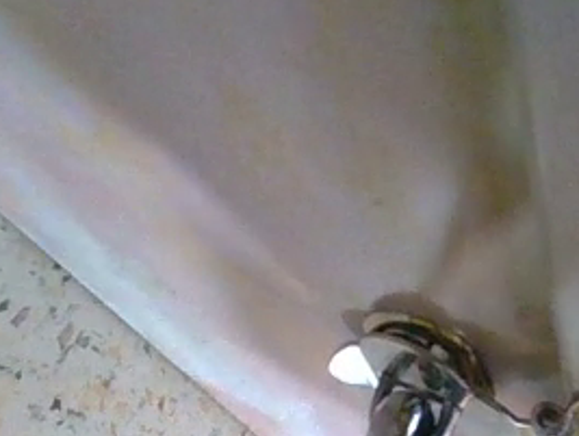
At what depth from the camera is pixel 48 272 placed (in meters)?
0.12

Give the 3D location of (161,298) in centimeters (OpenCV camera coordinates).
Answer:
(-1.8, 1.2, 12.2)

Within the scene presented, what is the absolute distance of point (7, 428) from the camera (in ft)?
0.37

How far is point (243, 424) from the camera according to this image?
163 mm

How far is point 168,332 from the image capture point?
13.1cm

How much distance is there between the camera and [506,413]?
0.09 m

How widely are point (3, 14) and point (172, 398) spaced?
0.269ft

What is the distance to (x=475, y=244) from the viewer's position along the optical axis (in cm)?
7.4

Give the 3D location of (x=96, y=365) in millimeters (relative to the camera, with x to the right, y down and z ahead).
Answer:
(-29, 22, 127)

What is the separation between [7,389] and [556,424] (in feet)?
0.23

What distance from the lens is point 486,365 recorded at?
88mm

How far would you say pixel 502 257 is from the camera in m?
0.07

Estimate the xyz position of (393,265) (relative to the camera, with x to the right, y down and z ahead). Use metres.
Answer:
(0.011, 0.005, 0.085)

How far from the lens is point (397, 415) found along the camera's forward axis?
0.09 metres
